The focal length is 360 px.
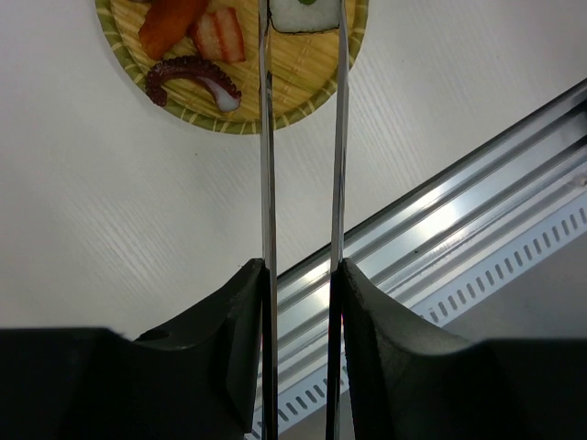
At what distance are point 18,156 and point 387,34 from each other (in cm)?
28.8

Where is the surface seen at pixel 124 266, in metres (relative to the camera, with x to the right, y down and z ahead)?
(-0.140, 0.037, 0.286)

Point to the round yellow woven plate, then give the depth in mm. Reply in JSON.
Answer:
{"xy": [230, 122], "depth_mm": 253}

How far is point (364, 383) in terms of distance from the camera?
88 millimetres

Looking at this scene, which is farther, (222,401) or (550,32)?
(550,32)

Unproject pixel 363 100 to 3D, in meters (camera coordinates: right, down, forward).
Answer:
(0.052, -0.096, 0.284)

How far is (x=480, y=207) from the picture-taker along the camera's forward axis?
12.81 inches

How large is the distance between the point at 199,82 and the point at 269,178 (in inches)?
3.31

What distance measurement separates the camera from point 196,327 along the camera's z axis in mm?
80

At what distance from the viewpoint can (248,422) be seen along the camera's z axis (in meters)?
0.106

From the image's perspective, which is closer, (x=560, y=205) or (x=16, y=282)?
(x=16, y=282)

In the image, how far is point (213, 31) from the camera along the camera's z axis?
237mm

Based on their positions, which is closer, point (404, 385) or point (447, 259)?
point (404, 385)

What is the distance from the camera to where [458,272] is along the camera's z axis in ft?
1.108

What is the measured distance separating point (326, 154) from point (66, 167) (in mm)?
197

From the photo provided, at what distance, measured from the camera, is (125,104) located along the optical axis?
0.257 meters

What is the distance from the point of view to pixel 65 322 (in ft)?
0.951

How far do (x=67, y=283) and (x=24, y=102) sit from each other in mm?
138
